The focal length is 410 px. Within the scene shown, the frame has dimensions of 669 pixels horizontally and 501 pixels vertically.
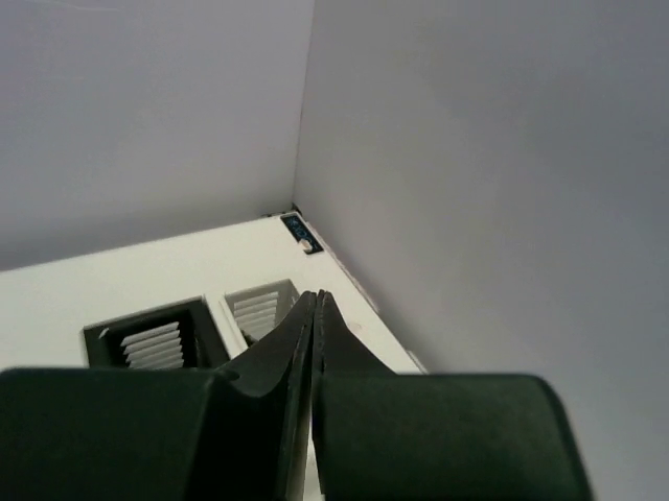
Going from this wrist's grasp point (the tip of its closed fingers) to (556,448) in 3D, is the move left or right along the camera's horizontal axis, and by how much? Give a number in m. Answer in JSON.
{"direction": "right", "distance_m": 0.023}

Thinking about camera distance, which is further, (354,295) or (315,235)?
(315,235)

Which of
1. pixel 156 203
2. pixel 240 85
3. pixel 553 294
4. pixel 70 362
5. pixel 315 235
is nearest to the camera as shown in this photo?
pixel 553 294

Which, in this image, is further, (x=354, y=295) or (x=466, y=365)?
(x=354, y=295)

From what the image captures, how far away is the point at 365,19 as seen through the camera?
0.503 m

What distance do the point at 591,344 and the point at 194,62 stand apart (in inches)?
22.45

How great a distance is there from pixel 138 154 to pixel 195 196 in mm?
117

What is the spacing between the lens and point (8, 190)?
0.528 m

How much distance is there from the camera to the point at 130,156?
0.582m

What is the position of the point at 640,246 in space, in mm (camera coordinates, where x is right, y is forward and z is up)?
(230, 305, 8)

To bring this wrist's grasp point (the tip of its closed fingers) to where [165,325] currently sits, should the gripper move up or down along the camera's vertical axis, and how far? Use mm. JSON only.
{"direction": "down", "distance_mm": 48}

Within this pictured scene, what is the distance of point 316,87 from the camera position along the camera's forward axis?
63.3 centimetres

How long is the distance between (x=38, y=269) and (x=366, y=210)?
0.465 meters

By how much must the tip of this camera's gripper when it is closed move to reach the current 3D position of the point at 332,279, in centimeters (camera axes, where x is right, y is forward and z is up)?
(0.3, 49.2, -1.8)

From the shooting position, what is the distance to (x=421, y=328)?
555 millimetres

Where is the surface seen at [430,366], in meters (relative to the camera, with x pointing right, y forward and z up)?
(0.129, 0.555, -0.150)

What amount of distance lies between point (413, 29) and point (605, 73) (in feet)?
0.709

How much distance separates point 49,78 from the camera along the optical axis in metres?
0.477

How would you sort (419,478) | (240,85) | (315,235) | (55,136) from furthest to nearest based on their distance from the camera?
1. (315,235)
2. (240,85)
3. (55,136)
4. (419,478)

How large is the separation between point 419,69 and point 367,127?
119 millimetres

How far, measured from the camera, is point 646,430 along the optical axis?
0.333 meters

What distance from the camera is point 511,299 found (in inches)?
16.46

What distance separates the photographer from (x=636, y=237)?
1.002 ft

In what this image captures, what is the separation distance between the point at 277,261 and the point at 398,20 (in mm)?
373

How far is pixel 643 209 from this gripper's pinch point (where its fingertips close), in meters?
0.281

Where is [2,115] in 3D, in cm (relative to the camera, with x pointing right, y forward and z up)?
(-39.0, 47.6, 16.6)

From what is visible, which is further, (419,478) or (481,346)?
(481,346)
